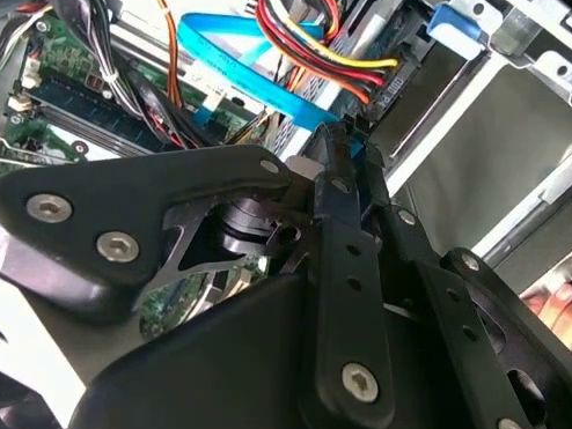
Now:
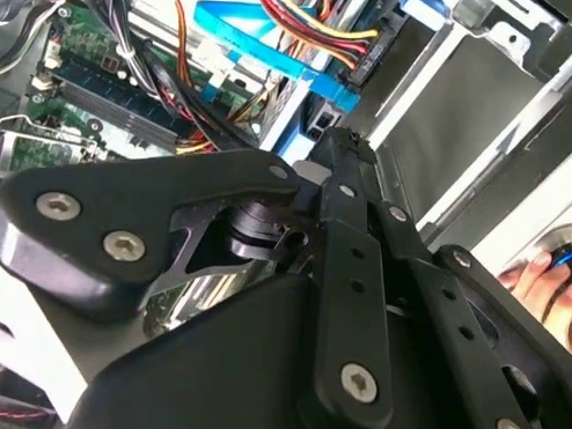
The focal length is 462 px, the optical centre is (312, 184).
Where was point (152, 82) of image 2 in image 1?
[138, 106]
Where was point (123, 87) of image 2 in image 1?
[109, 107]
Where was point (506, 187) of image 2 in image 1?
[548, 242]
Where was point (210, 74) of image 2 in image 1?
[204, 95]
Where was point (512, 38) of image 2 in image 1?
[561, 70]
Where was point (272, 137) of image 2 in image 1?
hidden
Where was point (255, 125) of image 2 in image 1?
hidden
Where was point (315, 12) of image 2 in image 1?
[322, 30]
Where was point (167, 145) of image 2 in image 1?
hidden
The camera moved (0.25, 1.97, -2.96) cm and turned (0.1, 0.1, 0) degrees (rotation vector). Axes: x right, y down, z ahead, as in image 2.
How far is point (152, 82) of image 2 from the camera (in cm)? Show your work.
Match in image 1: (138, 106)
Lens distortion: small
Without the rotation = (138, 106) rotated by (-0.1, -0.1, 0) degrees = (137, 107)
Shift in y = 107 - 82 = 25 px
Pixels from centre = 107 - 184 = -77 px
Depth = (focal length * move down - pixels from centre * move ahead) / shift = (462 * 1.97 - (-77) * (-2.96)) / 25 = (910.14 - 227.92) / 25 = 682.22 / 25 = 27.3 cm
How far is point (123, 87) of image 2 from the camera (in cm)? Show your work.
Match in image 1: (109, 107)
Lens distortion: small
Without the rotation = (109, 107) rotated by (-0.1, -0.1, 0) degrees = (108, 108)
Shift in y = 108 - 87 = 21 px
Pixels from centre = 108 - 184 = -76 px
Depth = (focal length * move down - pixels from centre * move ahead) / shift = (462 * 1.97 - (-76) * (-2.96)) / 21 = (910.14 - 224.96) / 21 = 685.18 / 21 = 32.6 cm
